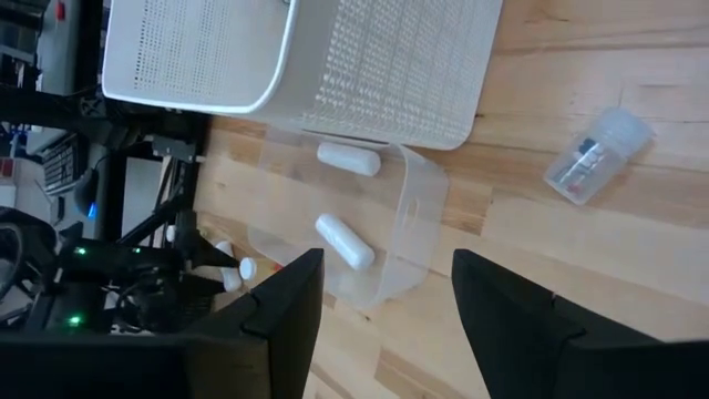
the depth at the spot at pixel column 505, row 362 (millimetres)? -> 76
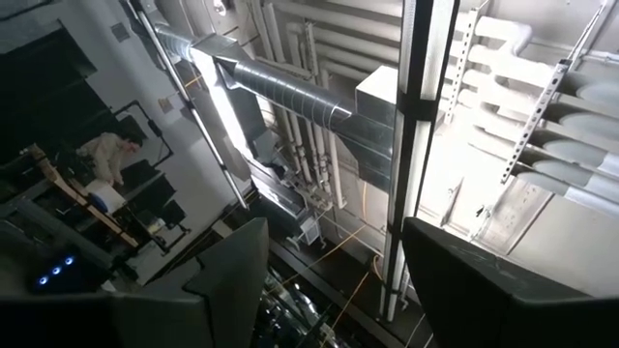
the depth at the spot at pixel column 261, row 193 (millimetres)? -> 5037
